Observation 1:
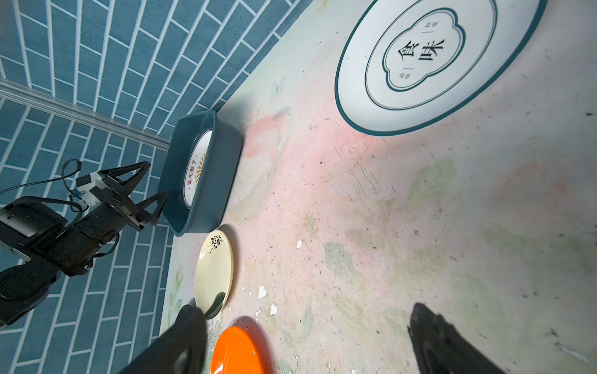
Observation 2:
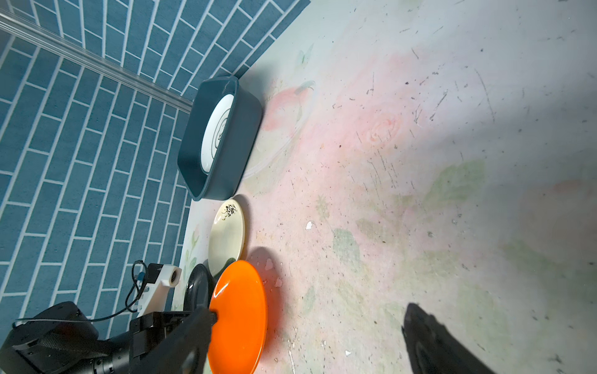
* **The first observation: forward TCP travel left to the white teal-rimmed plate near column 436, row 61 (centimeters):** 18
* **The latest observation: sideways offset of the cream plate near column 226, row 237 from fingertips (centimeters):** left 16
